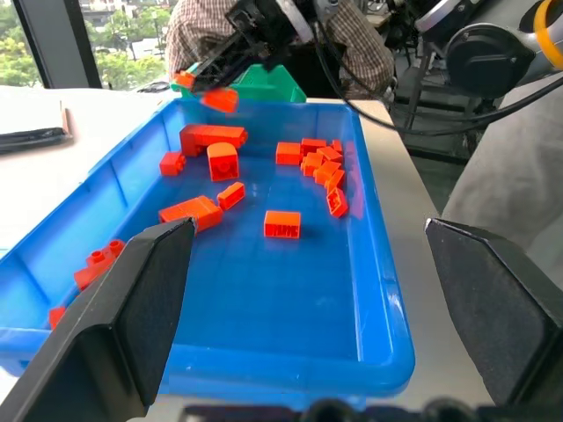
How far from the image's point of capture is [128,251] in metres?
0.074

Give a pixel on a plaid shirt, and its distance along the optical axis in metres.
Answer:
(198, 30), 0.894 metres

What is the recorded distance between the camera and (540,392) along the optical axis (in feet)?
0.203

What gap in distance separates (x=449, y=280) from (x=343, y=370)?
0.078 m

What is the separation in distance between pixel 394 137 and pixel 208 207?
303 mm

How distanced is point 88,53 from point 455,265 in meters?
1.417

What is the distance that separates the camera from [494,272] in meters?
0.072

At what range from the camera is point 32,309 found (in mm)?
213

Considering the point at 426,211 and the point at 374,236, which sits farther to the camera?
the point at 426,211

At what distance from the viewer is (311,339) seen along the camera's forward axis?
0.223 meters

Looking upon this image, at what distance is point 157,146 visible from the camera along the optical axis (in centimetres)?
38.9

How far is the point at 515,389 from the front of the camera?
66mm

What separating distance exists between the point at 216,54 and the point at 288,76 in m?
0.220

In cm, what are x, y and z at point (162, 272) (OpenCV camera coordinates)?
(-2.6, 1.3, 7.7)

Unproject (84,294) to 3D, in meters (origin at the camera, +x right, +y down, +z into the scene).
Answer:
(-0.037, 0.016, 0.065)

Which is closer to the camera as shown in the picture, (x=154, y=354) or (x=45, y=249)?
(x=154, y=354)

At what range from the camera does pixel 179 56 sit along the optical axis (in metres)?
0.958

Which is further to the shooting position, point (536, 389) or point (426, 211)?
point (426, 211)
